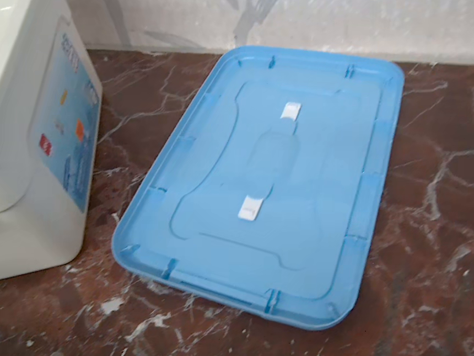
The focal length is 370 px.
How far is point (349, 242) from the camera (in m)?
0.352
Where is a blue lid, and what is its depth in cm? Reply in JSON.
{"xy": [246, 224], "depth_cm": 37.7}
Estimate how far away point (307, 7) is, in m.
0.511
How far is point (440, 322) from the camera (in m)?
0.308
